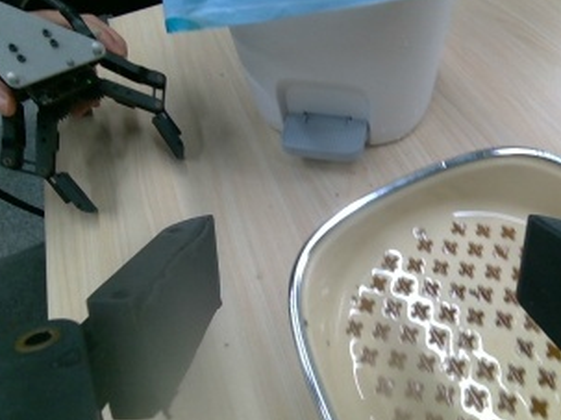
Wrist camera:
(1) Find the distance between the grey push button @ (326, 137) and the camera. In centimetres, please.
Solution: Approx. 32.3 cm.
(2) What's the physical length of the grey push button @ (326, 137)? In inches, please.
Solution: Approx. 2.6 in.
